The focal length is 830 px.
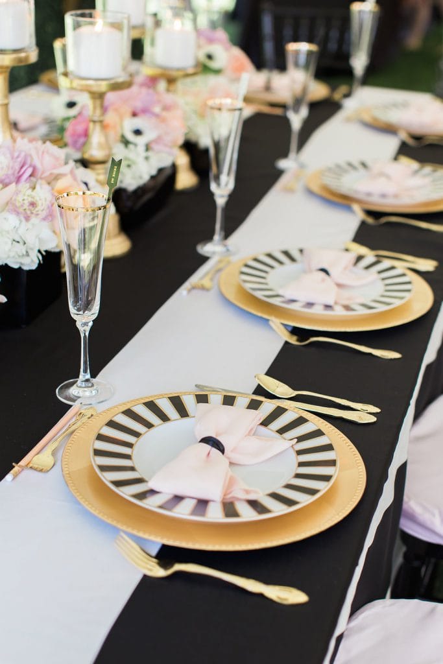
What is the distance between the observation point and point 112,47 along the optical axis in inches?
57.2

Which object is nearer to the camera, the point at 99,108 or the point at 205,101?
the point at 99,108

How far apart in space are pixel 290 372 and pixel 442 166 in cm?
121

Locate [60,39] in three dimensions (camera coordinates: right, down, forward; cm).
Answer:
(-31, -56, 160)

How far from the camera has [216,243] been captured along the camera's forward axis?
1.58 metres

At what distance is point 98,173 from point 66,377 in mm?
569

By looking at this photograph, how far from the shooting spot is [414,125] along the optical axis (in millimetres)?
2439

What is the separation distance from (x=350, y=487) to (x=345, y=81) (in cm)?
646

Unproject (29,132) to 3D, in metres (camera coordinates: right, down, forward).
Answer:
(-0.48, -0.50, 2.06)

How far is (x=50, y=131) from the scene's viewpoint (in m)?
2.07

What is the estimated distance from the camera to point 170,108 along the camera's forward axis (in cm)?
174

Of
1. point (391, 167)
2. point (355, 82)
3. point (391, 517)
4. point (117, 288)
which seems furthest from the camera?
point (355, 82)

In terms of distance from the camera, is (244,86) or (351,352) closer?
(351,352)

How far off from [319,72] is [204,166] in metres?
2.95

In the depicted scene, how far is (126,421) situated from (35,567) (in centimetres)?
20

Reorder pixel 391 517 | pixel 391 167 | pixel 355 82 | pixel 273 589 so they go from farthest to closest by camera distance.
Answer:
pixel 355 82 > pixel 391 167 > pixel 391 517 > pixel 273 589

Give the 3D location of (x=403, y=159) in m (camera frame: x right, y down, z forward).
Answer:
(0.48, -0.45, 2.16)

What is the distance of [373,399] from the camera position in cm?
108

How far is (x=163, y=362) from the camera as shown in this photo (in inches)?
45.3

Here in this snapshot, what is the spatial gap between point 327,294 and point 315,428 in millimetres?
385

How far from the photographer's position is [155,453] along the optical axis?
0.87 metres

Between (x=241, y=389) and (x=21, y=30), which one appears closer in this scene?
(x=241, y=389)

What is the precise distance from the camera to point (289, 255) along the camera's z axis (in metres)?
1.45
